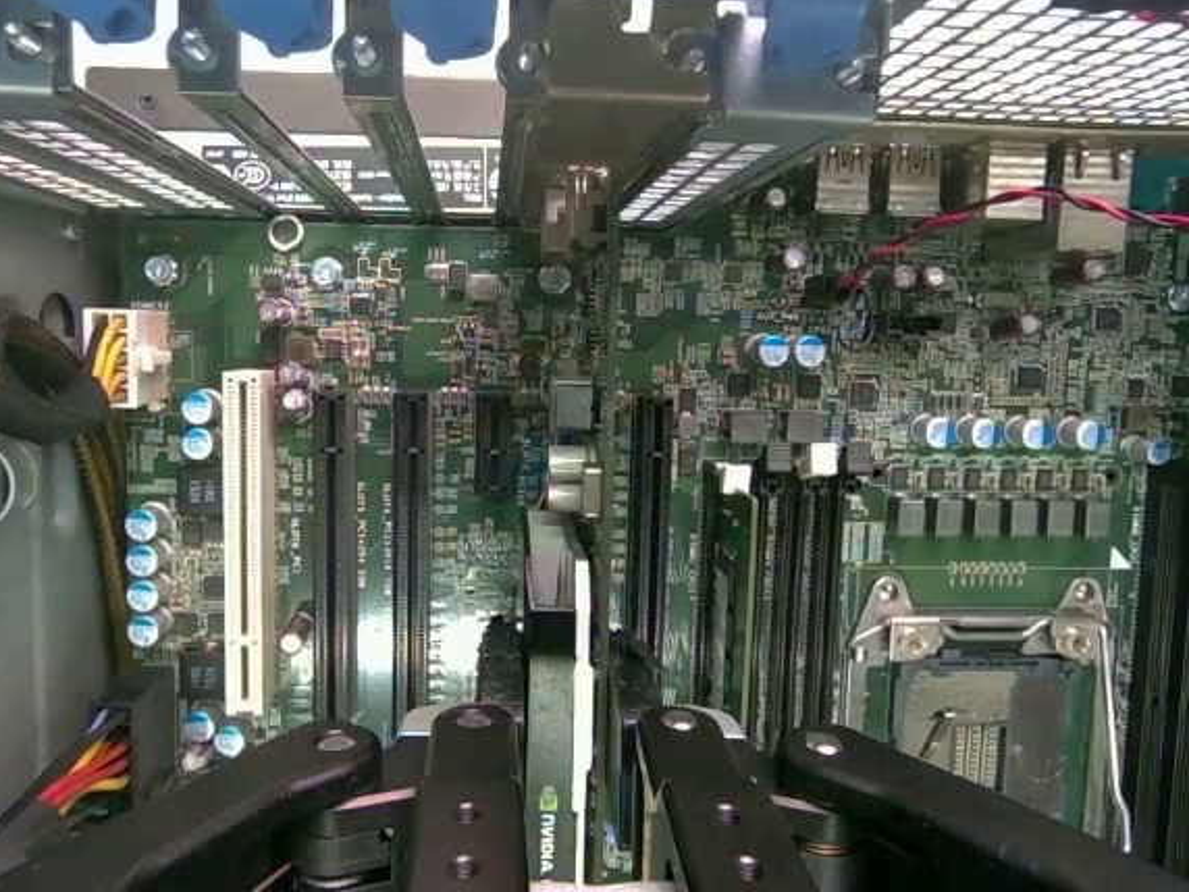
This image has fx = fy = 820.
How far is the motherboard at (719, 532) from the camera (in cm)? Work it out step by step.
Real size: about 27.2 cm
Opposite edges: (130, 563), (1145, 510)
Size in pixels = sqrt((1145 - 130)^2 + (563 - 510)^2) = 1016 px
Distance = focal length * real size / size in pixels = 820 * 27.2 / 1016 = 22.0 cm
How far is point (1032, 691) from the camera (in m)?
0.225
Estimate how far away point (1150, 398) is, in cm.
22.1
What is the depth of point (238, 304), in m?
0.209
